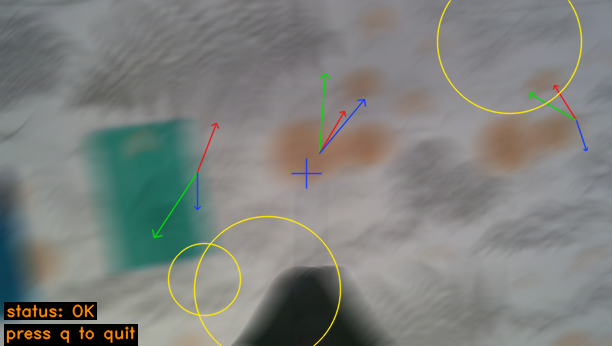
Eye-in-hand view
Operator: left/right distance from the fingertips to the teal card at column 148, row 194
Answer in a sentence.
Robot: The lateral offset of the teal card at column 148, row 194 from the gripper fingertips is 9.9 centimetres left.
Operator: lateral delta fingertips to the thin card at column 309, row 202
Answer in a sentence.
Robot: The lateral offset of the thin card at column 309, row 202 from the gripper fingertips is 0.3 centimetres left.
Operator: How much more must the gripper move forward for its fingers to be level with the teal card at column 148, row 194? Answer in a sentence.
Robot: In the gripper's forward direction, the gap from the tips to the teal card at column 148, row 194 measures 8.7 centimetres.
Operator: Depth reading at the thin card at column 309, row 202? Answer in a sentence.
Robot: Along the camera's viewing axis, the thin card at column 309, row 202 is 19.6 centimetres out.
